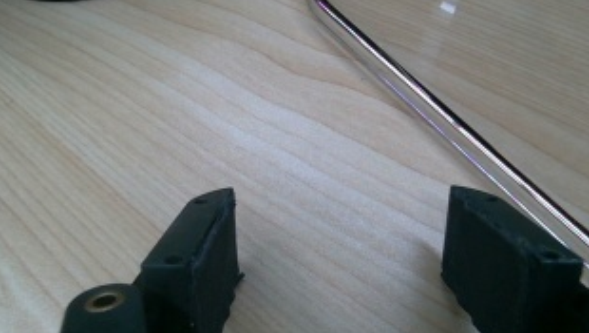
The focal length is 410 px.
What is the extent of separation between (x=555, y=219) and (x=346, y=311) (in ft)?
0.21

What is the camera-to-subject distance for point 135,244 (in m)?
0.11

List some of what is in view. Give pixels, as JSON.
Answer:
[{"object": "clear lid", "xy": [513, 82]}]

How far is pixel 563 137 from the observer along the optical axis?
0.13m

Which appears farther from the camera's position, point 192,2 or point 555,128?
point 192,2

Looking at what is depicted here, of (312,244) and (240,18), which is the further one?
(240,18)

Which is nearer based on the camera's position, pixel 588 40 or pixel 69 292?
pixel 69 292

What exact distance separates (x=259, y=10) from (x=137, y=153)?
0.08 m

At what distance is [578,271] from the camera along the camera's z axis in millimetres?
57

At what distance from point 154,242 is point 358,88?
0.08m

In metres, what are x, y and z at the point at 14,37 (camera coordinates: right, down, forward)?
(-0.106, -0.049, 0.161)

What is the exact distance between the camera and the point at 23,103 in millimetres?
141

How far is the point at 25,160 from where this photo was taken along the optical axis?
12.8cm

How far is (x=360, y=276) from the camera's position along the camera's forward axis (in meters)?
0.10

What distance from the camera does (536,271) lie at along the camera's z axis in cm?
5.9

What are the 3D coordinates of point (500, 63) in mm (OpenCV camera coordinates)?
(73, -36, 146)

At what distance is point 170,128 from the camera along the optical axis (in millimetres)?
134

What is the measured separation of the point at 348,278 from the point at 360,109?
0.06 metres
